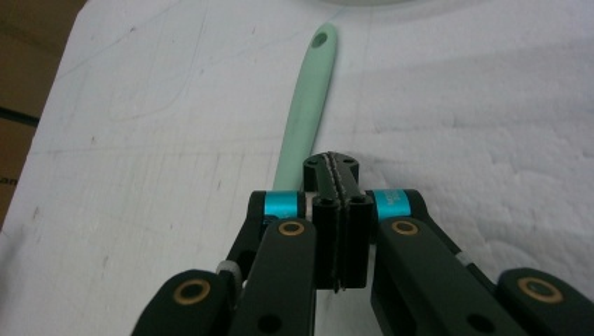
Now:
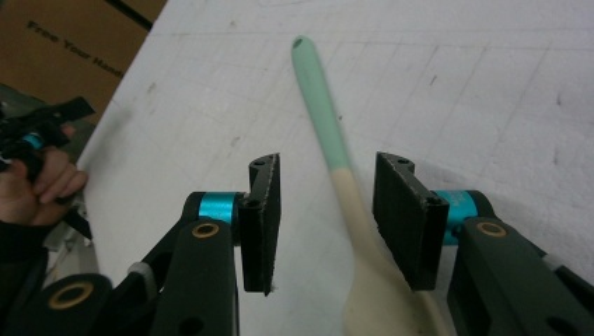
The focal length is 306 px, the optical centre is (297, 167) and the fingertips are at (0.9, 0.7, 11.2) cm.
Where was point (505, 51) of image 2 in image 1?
[252, 156]
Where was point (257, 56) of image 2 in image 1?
[112, 172]
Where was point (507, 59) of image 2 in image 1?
[254, 163]
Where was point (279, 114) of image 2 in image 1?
[132, 228]
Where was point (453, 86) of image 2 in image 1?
[229, 188]
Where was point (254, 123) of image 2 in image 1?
[116, 241]
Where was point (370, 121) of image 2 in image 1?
[188, 226]
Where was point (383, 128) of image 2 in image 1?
[196, 231]
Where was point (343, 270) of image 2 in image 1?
out of view
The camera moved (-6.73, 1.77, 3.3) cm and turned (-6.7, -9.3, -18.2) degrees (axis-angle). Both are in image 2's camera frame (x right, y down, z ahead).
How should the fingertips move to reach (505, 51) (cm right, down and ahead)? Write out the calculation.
Same point in image 1: (252, 156)
Lens distortion: small
Without the rotation = (252, 156) rotated by (6.7, 9.3, 18.2) degrees = (312, 115)
Shift in x = 312 − 505 = -193 px
Pixels from centre = 312 − 297 = 15 px
Depth = (focal length × move right − pixels from centre × move ahead) / shift = (306 × (-6.73) − 15 × 3.3) / (-193) = (-2059.38 − 49.5) / (-193) = -2108.88 / (-193) = 10.9 cm
Right of the camera = (x − centre x) × depth / focal length = (505 − 297) × 10.9 / 306 = 7.4 cm
Down from the camera = (y − centre y) × depth / focal length = (51 − 167) × 10.9 / 306 = -4.1 cm
Offset = (right, down, depth) − fingertips = (7.4, -4.1, 10.9) − (0.9, 0.7, 11.2) = (6.5, -4.8, -0.3) cm
Between the fingers? no
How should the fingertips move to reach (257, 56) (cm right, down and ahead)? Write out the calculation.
Same point in image 1: (112, 172)
Lens distortion: small
Without the rotation = (112, 172) rotated by (6.7, 9.3, 18.2) degrees = (184, 91)
Shift in x = 184 − 257 = -73 px
Pixels from centre = 184 − 297 = -113 px
Depth = (focal length × move right − pixels from centre × move ahead) / shift = (306 × (-6.73) − (-113) × 3.3) / (-73) = (-2059.38 − (-372.9)) / (-73) = -1686.48 / (-73) = 23.1 cm
Right of the camera = (x − centre x) × depth / focal length = (257 − 297) × 23.1 / 306 = -3.0 cm
Down from the camera = (y − centre y) × depth / focal length = (56 − 167) × 23.1 / 306 = -8.4 cm
Offset = (right, down, depth) − fingertips = (-3.0, -8.4, 23.1) − (0.9, 0.7, 11.2) = (-3.9, -9.1, 11.9) cm
Between the fingers? no
